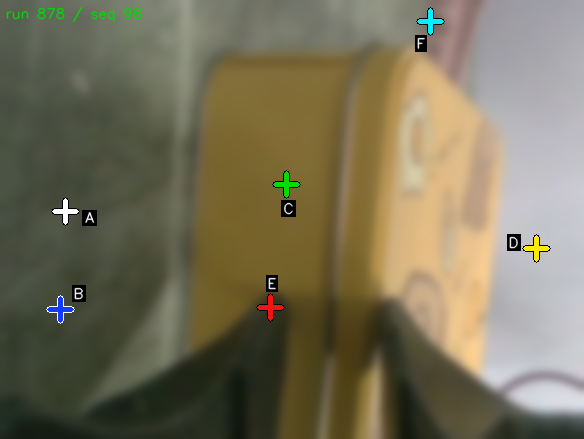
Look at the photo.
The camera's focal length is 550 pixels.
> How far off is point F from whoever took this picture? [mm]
I'd estimate 340 millimetres.
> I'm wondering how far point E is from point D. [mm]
526 millimetres
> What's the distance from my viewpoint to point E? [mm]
That's 129 millimetres.
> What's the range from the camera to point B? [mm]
About 127 millimetres from the camera.
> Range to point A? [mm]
The depth is 126 millimetres.
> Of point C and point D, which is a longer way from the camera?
Point D lies farther out.
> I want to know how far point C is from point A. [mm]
That's roughly 52 millimetres.
